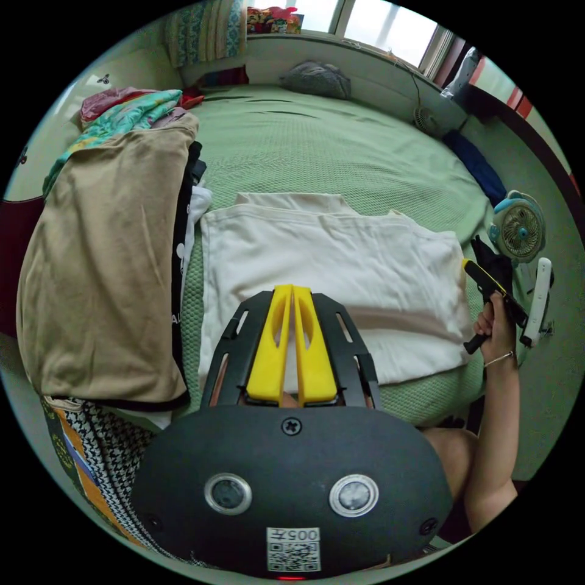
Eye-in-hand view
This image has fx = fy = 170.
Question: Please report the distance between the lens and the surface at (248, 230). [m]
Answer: 0.215 m

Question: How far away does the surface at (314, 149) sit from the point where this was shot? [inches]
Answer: 11.5 in

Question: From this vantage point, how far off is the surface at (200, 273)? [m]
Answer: 0.199 m

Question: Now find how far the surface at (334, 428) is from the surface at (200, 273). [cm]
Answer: 21.5 cm

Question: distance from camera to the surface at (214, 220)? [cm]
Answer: 21.5 cm

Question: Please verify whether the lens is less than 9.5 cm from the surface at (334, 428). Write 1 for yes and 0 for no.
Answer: 1

